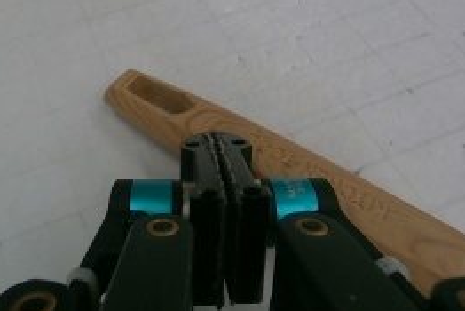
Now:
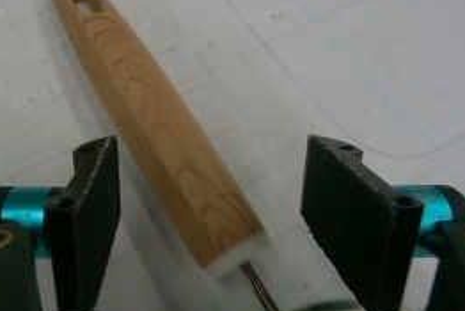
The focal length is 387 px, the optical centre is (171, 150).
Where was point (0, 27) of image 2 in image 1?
[255, 5]
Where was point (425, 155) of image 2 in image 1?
out of view
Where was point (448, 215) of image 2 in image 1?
on the gripper
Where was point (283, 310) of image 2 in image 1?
out of view
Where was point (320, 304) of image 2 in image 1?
out of view
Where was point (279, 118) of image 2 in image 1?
out of view
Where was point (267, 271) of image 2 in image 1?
out of view
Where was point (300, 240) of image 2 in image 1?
out of view
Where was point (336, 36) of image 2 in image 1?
out of view
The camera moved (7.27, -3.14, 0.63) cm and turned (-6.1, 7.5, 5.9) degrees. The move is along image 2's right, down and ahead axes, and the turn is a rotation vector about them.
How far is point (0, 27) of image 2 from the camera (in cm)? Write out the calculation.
Match in image 1: (255, 5)
Lens distortion: small
Without the rotation = (255, 5) rotated by (6.1, -7.5, -5.9) degrees = (188, -47)
Parallax in x = 188 - 0 = 188 px
Pixels from centre = 188 - 171 = 17 px
Depth = (focal length * move right - pixels from centre * move ahead) / parallax = (387 * 7.27 - 17 * 0.63) / 188 = (2813.49 - 10.71) / 188 = 2802.78 / 188 = 14.9 cm
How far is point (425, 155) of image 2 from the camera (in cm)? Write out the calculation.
Match in image 1: out of view, so can't triangulate
Depth ≈ 13.5 cm
